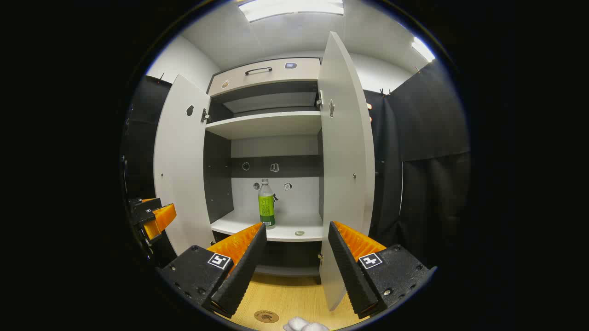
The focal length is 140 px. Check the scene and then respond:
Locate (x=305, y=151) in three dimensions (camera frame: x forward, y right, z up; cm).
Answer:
(65.8, 5.0, 13.3)

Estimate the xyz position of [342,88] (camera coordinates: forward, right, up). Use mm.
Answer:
(189, 86, 183)

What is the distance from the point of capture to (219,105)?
491mm

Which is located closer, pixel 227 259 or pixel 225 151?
pixel 227 259

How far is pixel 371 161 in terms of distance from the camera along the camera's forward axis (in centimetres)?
15.3

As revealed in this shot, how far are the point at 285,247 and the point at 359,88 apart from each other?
676 mm

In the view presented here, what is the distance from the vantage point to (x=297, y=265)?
495 mm

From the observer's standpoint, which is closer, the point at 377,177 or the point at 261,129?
the point at 261,129

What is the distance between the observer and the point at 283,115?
0.404 meters

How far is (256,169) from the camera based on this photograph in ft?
2.225

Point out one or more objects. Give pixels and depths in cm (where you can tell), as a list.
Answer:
- bottle (266, 204): 50.0 cm
- coaster (266, 316)

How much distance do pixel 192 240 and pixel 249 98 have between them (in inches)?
27.73

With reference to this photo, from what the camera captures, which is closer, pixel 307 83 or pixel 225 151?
pixel 307 83

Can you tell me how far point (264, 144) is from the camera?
26.14 inches

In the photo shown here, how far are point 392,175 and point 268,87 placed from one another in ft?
3.674

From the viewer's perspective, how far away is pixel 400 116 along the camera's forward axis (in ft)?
2.627

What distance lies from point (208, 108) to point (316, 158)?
0.570 m

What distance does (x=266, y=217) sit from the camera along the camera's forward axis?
496 millimetres
